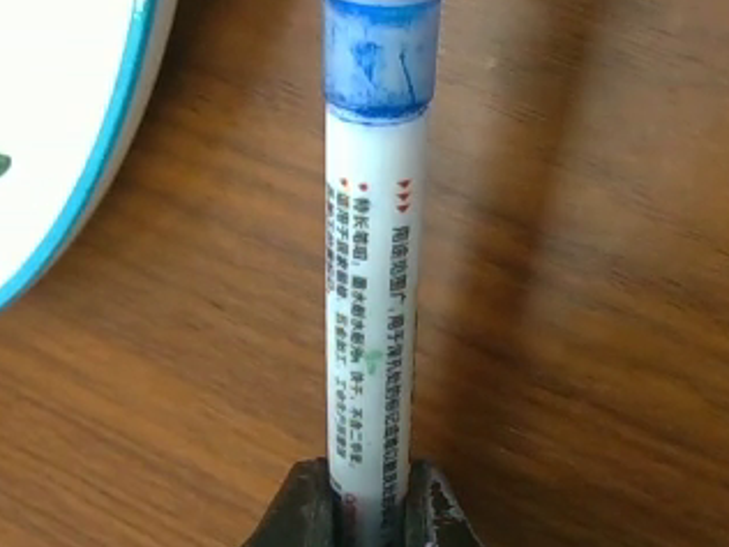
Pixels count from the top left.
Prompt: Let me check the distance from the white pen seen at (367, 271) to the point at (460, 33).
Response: 0.040 metres

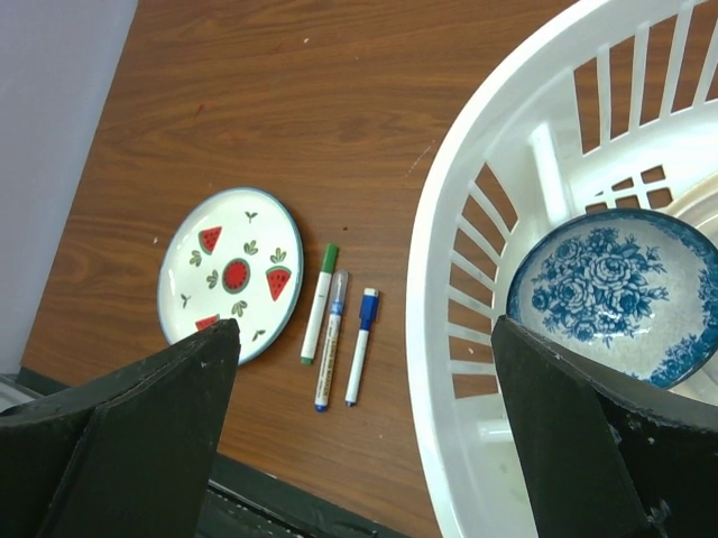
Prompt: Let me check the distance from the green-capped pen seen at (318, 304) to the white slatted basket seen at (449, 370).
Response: 0.222 metres

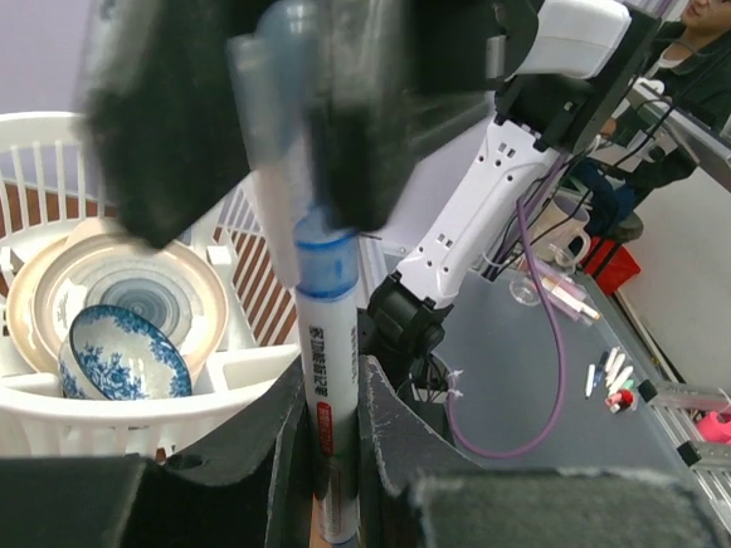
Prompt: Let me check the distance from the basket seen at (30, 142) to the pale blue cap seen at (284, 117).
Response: 0.581 metres

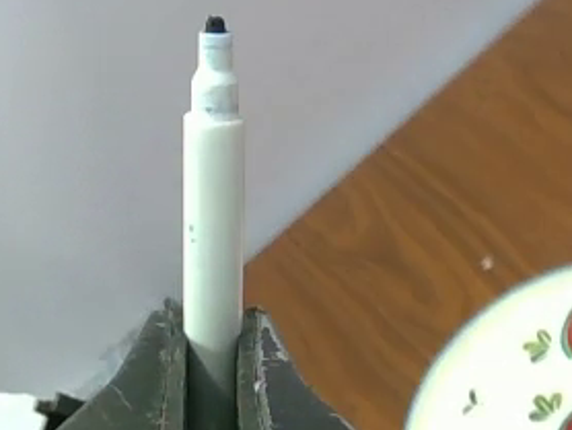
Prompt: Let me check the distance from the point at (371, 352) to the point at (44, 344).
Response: 0.368 metres

